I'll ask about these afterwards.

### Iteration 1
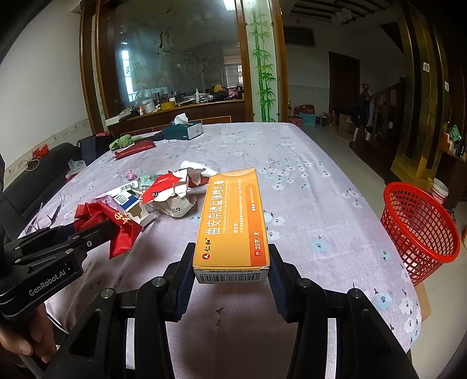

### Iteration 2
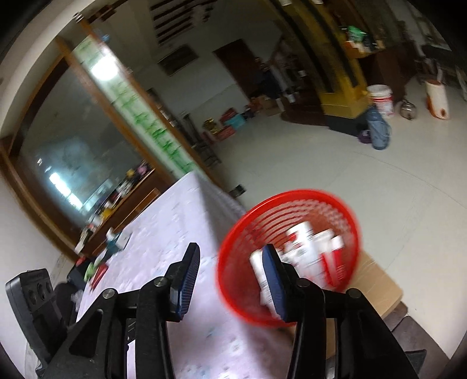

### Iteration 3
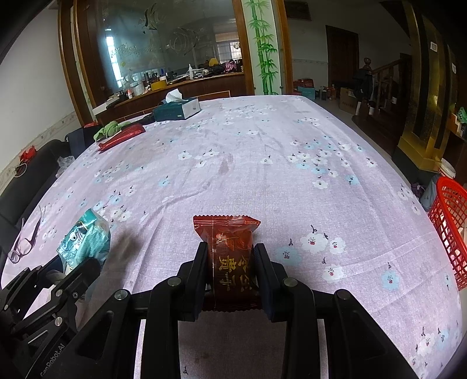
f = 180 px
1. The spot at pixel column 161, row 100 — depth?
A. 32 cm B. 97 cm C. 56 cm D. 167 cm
B.
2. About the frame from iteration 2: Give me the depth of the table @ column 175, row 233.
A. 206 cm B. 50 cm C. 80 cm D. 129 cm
B.
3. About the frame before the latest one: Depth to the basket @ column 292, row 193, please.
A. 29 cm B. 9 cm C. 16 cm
A.
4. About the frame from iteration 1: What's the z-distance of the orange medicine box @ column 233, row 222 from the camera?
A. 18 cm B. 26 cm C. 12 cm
C.
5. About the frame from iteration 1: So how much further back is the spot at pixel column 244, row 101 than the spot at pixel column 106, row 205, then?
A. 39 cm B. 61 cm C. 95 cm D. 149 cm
C.
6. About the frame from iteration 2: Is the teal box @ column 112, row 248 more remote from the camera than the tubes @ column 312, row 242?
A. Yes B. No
A.
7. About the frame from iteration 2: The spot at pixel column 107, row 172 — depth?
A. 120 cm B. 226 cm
A.
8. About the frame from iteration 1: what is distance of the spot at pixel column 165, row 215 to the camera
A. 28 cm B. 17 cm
A.
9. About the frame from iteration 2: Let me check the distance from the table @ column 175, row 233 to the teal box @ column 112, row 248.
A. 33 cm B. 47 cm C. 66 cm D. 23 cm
B.
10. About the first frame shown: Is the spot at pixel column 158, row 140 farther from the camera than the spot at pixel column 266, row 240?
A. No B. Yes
B.
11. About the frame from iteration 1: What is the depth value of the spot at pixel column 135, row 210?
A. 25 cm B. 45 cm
A.
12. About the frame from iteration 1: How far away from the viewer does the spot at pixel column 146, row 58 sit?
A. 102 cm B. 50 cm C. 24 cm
A.
